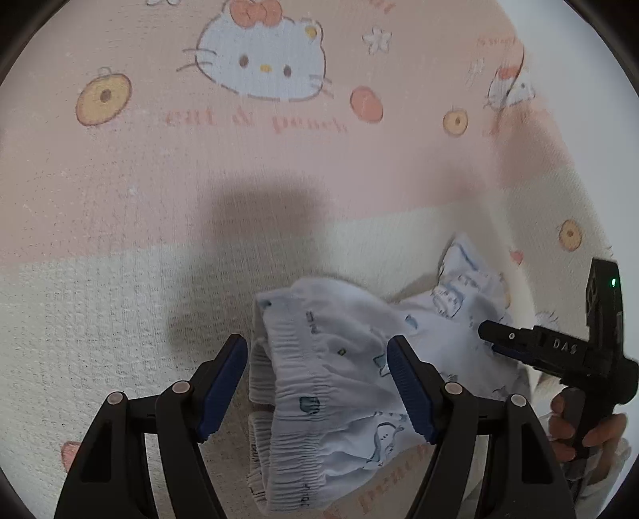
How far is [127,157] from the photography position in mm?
152

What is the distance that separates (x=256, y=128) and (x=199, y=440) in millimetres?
267

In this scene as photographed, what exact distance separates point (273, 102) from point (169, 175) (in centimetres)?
16.2

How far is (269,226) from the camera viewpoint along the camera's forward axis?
0.639ft

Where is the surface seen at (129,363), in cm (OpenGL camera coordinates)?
(-11.8, -6.0, -11.1)

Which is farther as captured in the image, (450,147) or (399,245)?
(450,147)

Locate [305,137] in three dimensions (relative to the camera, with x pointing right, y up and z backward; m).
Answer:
(-0.013, 0.152, -0.255)

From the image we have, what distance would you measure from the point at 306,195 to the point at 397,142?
232 mm

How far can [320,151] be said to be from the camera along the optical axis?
25.7 cm

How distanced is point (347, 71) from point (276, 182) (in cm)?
25.2

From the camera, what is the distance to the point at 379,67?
0.297 m

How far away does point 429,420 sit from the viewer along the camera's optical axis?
0.064 meters

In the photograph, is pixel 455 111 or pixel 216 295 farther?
pixel 455 111

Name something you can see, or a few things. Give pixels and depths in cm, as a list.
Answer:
- sheet (120,304): 12.1 cm

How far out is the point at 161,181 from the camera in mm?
164

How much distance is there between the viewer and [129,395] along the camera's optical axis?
4.03 inches

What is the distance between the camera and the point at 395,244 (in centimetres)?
25.1

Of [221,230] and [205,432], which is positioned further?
[221,230]
